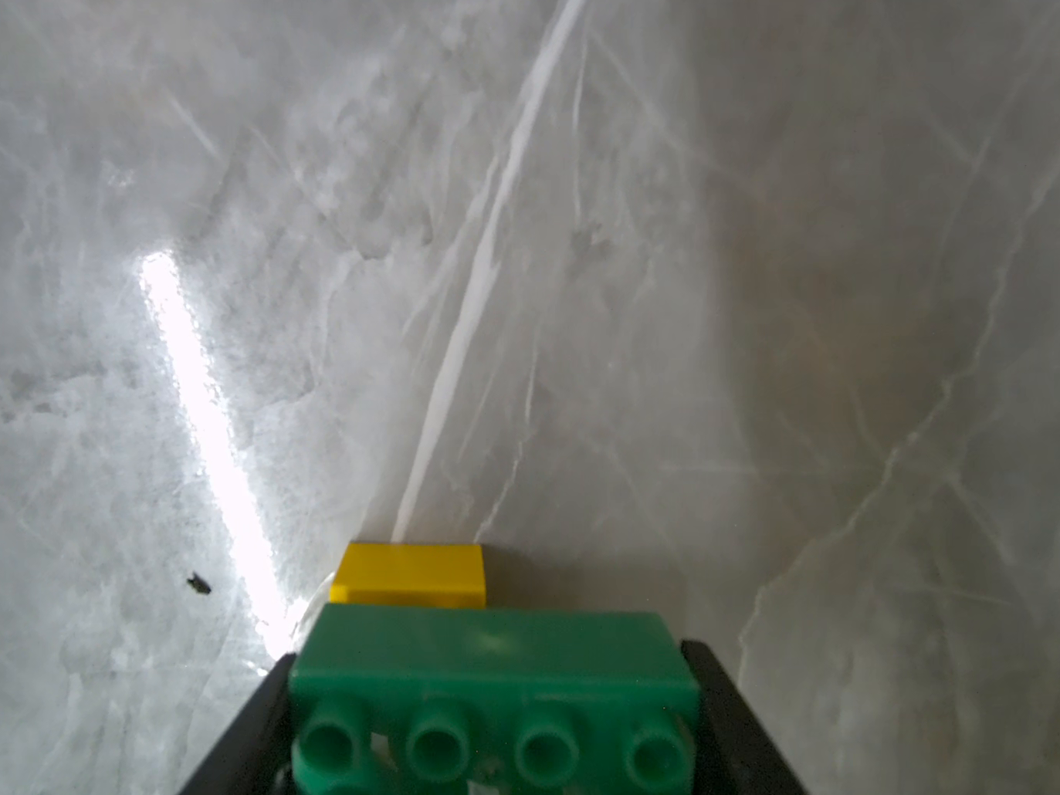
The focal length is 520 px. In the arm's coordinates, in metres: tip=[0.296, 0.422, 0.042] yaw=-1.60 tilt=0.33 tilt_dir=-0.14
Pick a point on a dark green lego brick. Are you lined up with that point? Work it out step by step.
Dark green lego brick: at (490, 643)
Going straight down, the gripper lands at: (460, 686)
Offset right in the image ~ 0.005 m
Offset up in the image ~ 0.013 m
Image right, in the arm's axes = (cos(yaw), sin(yaw)) = (cos(-1.60), sin(-1.60)) = (-0.029, -1.000)
Image up, in the arm's axes = (-sin(yaw), cos(yaw)) = (1.000, -0.029)
Move = offset right * image right + offset up * image up = 0.005 * (-0.029, -1.000) + 0.013 * (1.000, -0.029) = (0.013, -0.005) m
New position = tip + move = (0.296, 0.422) + (0.013, -0.005) = (0.309, 0.417) m
Distance to move = sqrt(0.013**2 + (-0.005)**2) = 0.014 m
Lined up (within 0.02 m)? 0.014 < 0.02, so yes
